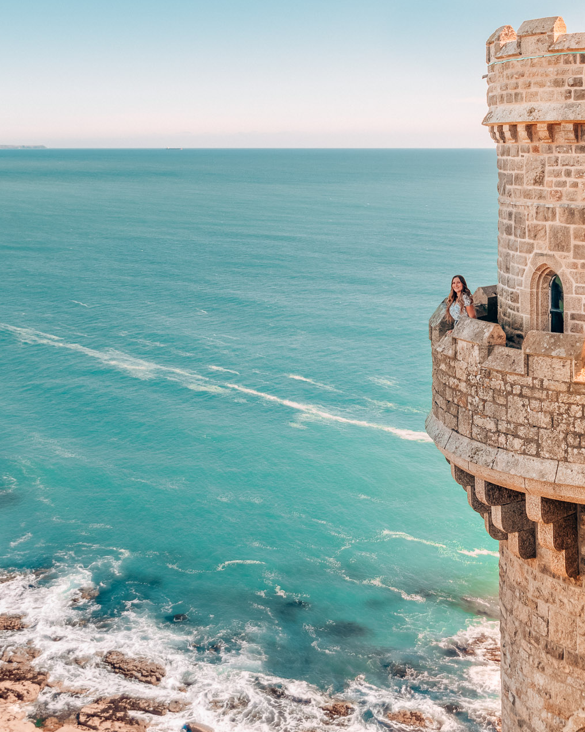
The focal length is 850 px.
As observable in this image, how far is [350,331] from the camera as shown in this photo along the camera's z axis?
77.3 m

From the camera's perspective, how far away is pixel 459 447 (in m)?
10.9

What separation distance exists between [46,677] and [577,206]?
92.0ft

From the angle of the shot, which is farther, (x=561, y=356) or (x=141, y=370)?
(x=141, y=370)

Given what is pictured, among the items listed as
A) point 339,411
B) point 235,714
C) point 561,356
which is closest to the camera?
point 561,356

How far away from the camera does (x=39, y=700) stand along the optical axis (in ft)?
99.1

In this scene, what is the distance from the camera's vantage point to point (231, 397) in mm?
61583

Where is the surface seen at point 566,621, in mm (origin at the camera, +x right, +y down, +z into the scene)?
(3498, 3261, 11076)

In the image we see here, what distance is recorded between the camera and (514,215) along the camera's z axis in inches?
437

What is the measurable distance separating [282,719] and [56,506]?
20.9 meters

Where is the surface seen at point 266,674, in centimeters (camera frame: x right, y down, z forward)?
(-98, 1166, 3242)

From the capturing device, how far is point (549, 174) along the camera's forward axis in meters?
10.4

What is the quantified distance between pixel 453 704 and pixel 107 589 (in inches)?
626

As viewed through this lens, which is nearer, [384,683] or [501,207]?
[501,207]

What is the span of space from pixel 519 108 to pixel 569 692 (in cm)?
742

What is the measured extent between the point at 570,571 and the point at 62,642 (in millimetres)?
27539

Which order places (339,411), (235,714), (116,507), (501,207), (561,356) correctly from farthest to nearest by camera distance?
1. (339,411)
2. (116,507)
3. (235,714)
4. (501,207)
5. (561,356)

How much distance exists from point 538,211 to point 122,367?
2351 inches

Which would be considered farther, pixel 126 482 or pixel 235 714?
pixel 126 482

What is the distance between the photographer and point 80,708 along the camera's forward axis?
2986 centimetres

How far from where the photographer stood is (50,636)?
3405 cm

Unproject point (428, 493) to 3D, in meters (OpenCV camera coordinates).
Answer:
(7.71, 7.18, 48.67)

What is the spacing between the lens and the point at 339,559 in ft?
136
